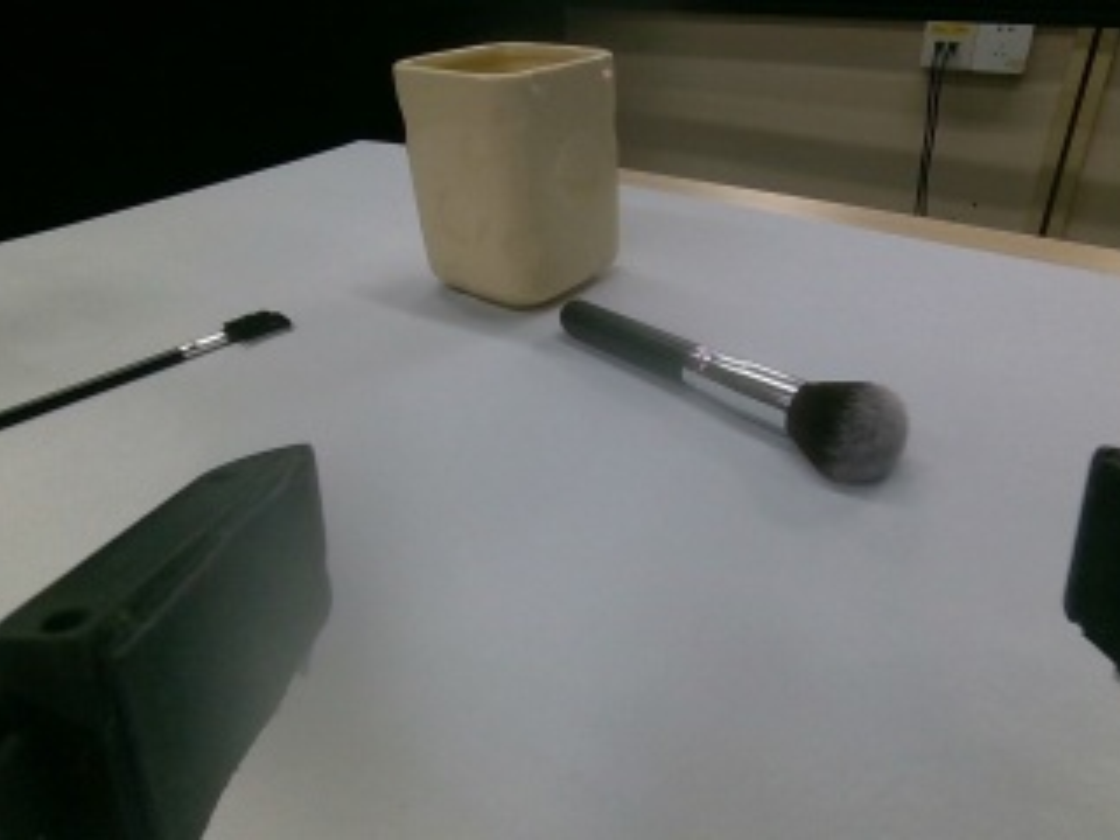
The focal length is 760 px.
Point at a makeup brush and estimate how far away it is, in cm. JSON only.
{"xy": [841, 418], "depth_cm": 24.7}
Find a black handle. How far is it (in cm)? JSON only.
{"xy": [649, 348], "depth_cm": 31.0}
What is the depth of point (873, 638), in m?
0.200
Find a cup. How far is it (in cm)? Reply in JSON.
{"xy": [505, 103], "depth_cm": 31.4}
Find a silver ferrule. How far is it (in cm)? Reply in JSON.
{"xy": [733, 379], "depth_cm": 28.3}
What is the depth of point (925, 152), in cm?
139.8
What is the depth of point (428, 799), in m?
0.168
